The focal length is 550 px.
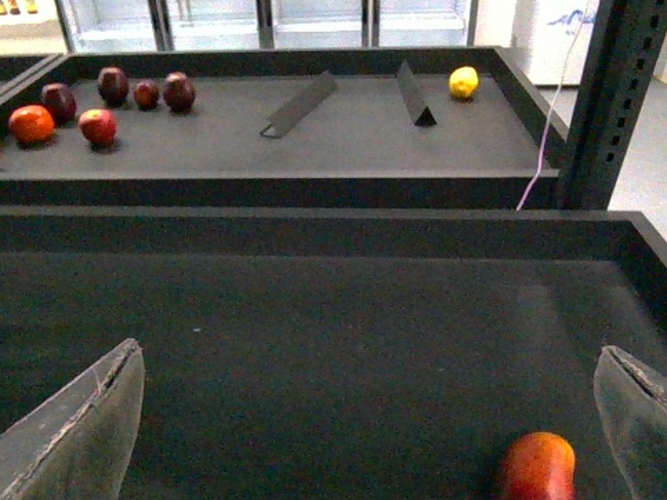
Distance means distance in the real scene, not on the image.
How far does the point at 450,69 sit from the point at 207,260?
0.997 metres

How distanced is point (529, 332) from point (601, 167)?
0.867 feet

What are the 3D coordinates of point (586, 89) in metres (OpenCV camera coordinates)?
(0.343, -0.218, 0.744)

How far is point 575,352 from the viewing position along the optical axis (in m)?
0.662

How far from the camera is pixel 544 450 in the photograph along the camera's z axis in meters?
0.487

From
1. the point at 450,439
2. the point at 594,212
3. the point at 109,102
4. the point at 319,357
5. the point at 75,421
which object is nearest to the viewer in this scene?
the point at 75,421

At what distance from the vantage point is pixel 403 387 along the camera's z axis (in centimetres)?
61.8

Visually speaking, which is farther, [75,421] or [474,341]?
[474,341]

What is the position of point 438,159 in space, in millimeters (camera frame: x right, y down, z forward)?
(204, -176, 1071)

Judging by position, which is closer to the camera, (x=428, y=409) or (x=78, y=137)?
(x=428, y=409)

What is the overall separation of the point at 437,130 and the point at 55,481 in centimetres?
118.3

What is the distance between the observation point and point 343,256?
0.819 m

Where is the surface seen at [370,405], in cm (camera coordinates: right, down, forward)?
(4.0, 16.8, 59.8)

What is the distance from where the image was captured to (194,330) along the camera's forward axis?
69.3 centimetres

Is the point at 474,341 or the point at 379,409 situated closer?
the point at 379,409

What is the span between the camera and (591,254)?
80.7 centimetres

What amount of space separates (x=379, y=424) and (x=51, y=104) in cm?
109.5

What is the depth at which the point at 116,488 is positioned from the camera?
0.293 ft

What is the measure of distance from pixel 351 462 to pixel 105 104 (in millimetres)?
1164

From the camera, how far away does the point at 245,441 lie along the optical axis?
560 millimetres

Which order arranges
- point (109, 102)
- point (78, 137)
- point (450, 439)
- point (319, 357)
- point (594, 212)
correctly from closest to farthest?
point (450, 439)
point (319, 357)
point (594, 212)
point (78, 137)
point (109, 102)

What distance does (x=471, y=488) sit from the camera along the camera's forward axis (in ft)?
1.678

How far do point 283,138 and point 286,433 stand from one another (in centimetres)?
73.8
